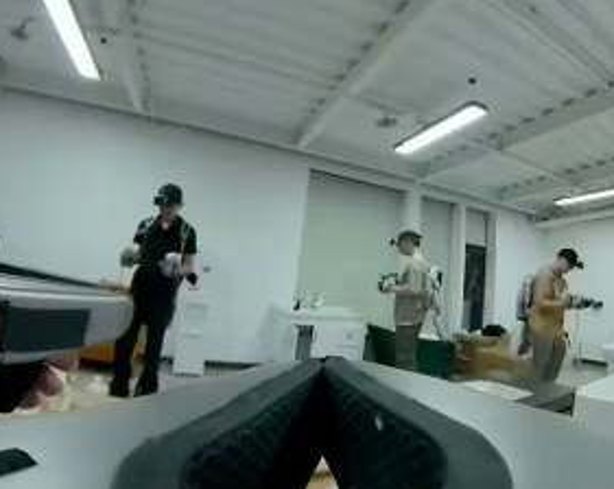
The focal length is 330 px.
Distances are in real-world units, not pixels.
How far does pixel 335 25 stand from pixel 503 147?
2.223 metres

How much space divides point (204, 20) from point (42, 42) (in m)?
1.827

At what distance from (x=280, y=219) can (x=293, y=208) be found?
216 mm

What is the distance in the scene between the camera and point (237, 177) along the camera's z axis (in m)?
3.736

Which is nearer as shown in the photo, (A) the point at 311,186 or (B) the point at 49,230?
(B) the point at 49,230

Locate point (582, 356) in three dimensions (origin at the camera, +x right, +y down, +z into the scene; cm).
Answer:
(427.1, 190.6, 421.1)

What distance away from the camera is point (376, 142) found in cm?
381.3

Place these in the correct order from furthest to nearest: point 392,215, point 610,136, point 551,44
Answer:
point 392,215 > point 610,136 > point 551,44

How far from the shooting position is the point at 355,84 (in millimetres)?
2349

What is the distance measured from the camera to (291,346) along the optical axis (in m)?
3.208

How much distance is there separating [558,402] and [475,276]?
4154mm

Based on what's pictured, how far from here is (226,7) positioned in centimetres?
190.0

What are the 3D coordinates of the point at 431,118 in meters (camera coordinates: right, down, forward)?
(1.254, -1.249, 3.035)

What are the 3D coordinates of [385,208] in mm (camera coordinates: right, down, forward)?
(1093, -491, 4490)

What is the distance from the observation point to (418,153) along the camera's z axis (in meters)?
4.021

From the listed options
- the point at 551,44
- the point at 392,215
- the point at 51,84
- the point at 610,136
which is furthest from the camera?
the point at 392,215

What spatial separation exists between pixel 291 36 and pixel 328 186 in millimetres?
2244

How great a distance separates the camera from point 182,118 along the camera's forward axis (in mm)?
3378

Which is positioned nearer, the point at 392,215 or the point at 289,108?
the point at 289,108

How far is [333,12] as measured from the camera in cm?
184.5

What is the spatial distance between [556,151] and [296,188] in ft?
10.463

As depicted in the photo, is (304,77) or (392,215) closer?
(304,77)

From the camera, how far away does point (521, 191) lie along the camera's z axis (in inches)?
171.42
